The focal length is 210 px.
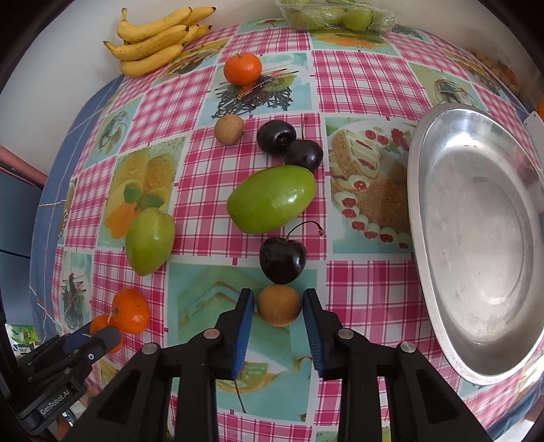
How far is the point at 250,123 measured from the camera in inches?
6.48

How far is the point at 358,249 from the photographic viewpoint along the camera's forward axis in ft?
0.421

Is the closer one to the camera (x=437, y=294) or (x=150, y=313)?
(x=437, y=294)

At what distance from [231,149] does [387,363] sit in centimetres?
17.9

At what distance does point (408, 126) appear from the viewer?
0.138m

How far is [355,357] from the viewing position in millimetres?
63

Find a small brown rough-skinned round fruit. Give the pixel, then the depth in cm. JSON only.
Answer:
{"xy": [279, 305], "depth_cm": 11.3}

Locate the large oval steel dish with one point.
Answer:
(475, 305)

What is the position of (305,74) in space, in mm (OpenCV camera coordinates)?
(31, -175, 168)

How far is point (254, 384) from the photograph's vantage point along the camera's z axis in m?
0.121

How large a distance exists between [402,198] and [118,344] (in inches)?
10.24

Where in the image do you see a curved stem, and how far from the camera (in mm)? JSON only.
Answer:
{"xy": [304, 223], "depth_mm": 139}

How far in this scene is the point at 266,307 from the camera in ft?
0.375

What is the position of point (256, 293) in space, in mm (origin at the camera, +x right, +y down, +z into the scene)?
(-13, 35, 135)

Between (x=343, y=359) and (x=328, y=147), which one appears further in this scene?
(x=328, y=147)

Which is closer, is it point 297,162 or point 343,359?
point 343,359

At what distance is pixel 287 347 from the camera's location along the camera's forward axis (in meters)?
0.123

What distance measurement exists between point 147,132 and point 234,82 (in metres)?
0.123

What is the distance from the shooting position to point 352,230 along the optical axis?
0.131m

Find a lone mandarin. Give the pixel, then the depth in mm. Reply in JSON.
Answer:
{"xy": [242, 68], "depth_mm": 153}

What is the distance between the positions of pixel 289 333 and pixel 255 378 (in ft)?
0.139
